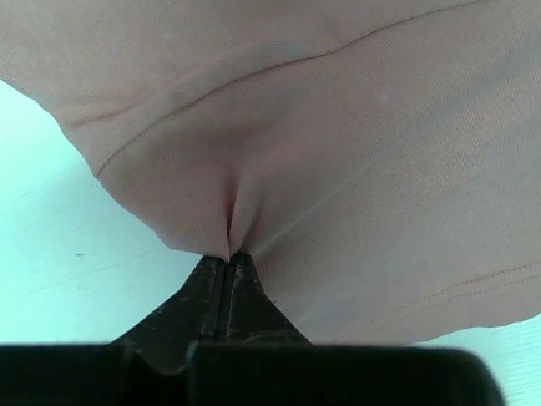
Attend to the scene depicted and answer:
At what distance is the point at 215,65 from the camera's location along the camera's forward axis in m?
0.15

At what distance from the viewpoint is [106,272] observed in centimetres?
21.1

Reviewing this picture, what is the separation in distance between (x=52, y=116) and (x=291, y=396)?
159 mm

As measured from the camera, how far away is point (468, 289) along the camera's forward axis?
20.6 centimetres

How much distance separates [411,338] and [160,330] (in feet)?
0.55

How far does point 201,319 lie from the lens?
0.298ft

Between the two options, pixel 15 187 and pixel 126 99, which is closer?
pixel 126 99

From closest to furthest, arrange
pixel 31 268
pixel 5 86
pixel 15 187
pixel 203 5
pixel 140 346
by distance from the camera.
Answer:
pixel 140 346 → pixel 203 5 → pixel 5 86 → pixel 15 187 → pixel 31 268

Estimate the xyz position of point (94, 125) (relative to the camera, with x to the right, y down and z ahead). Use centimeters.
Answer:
(-6.0, -2.7, 16.4)

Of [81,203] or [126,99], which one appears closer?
[126,99]

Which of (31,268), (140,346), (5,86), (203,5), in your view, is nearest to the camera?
(140,346)

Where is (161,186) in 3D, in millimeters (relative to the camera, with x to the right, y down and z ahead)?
(-38, -6, 169)

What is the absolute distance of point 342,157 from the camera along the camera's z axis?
0.17 meters

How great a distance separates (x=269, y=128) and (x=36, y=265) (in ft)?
0.41

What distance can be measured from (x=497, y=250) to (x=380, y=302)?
5.0 centimetres

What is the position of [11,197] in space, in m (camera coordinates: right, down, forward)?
(-0.104, -0.002, 0.190)

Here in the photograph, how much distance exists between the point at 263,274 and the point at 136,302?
0.223 ft

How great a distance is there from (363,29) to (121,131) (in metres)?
0.08

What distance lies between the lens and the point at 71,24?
14.5 cm

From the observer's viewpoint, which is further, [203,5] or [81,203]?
[81,203]

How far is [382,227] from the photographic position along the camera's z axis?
180mm

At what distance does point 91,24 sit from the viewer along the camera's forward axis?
0.14 metres

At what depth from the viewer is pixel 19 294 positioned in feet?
0.73
